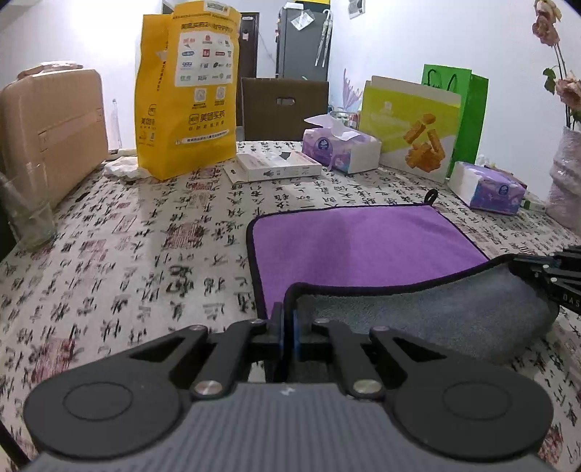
Operator: From where the camera stands, is point <302, 32> or the table at <145, 254> closer?
Robot: It's the table at <145, 254>.
Operator: From where the camera stands, is the flat white box at <272, 167> or the purple towel at <356, 247> closer?
Robot: It's the purple towel.
Operator: From where the camera stands, is point <518, 283> or the open tissue pack at <341, 145> closer?
Robot: It's point <518, 283>.
Operator: From where the camera stands, is the yellow bag at <189, 94> or the green bag at <468, 113> closer?
Robot: It's the yellow bag.
Operator: From where the camera stands, is point <511, 171> or the yellow-green gift bag at <410, 123> closer?
Robot: It's the yellow-green gift bag at <410, 123>.
